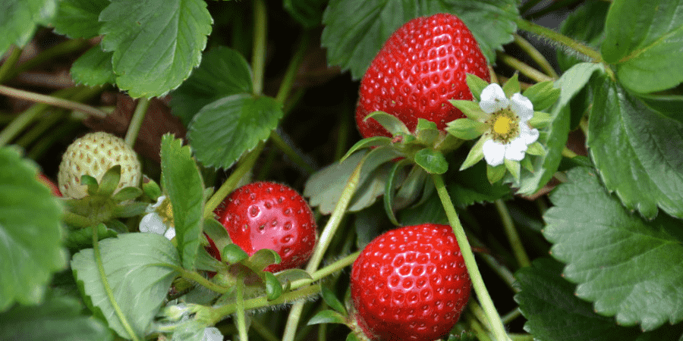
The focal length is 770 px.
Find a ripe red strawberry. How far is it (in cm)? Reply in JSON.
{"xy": [421, 74], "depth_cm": 20.3}
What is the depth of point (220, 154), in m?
0.223
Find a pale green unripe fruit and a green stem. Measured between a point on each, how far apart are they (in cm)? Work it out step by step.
Pale green unripe fruit: at (96, 163), depth ≈ 20.5 cm
Green stem: at (559, 39), depth ≈ 22.3 cm
Difference in the image plane ≈ 13.3 cm
Depth difference = 22.3 − 20.5 = 1.8 cm
Straight-line distance = √(difference in the image plane² + depth difference²) = √(13.3² + 1.8²) = 13.4 cm
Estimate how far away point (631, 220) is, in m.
0.203
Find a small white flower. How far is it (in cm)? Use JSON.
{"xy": [506, 125], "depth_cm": 19.5}
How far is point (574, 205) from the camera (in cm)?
20.3
